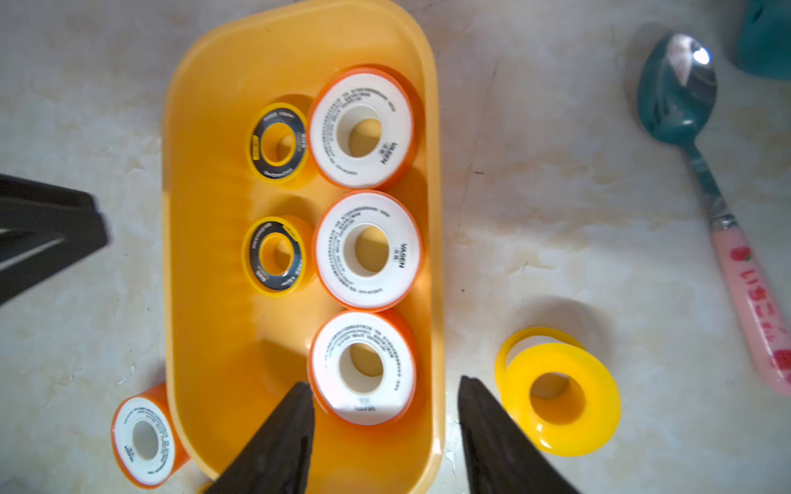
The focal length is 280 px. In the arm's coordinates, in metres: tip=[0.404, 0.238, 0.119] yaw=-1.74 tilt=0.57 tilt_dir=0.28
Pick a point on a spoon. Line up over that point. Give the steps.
Spoon: at (677, 89)
Where the gripper would land: (428, 323)
Gap right in the image ≈ 0.131 m
Gap up in the image ≈ 0.124 m
Image right, in the arm's axes = (cos(yaw), sin(yaw)) = (cos(-1.74), sin(-1.74)) = (-0.168, -0.986)
Image up, in the arm's axes = (-sin(yaw), cos(yaw)) = (0.986, -0.168)
Move = gap right × image right + gap up × image up = 0.131 × (-0.168, -0.986) + 0.124 × (0.986, -0.168) = (0.100, -0.150) m
Goal = tip + move = (0.404, 0.238) + (0.100, -0.150) = (0.504, 0.088) m
Distance to move = √(0.100² + (-0.150)²) = 0.180 m
Already lined up (within 0.02 m)? 0.180 ≥ 0.02, so no
